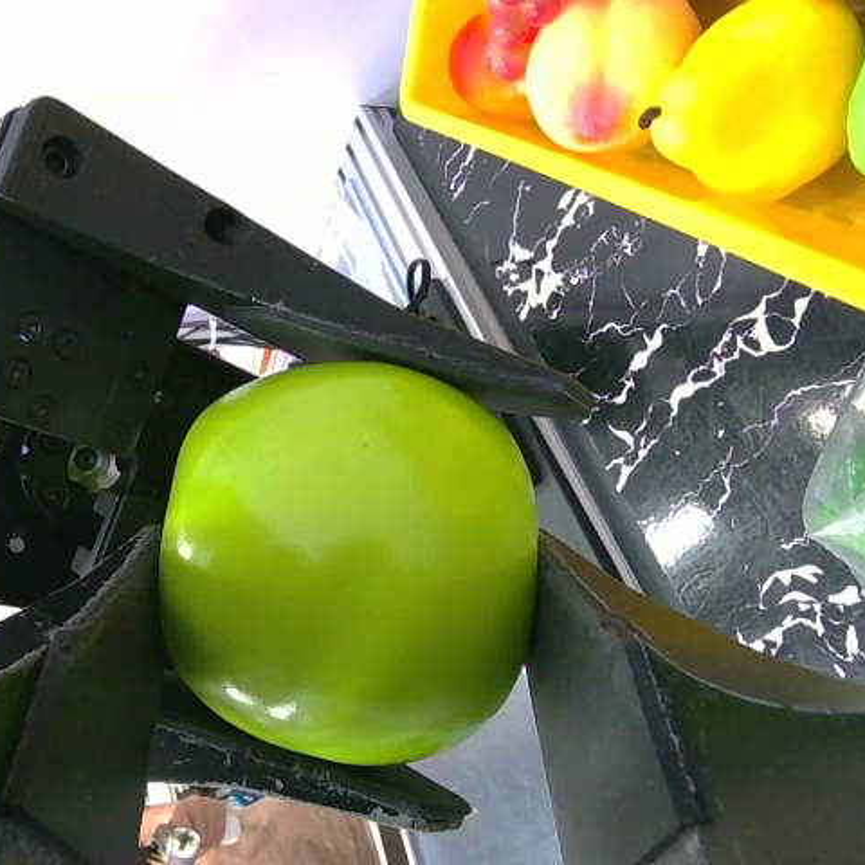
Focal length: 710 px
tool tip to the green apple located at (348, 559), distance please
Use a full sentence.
From the end effector fingertips to the green apple located at (348, 559) it is 0.037 m.
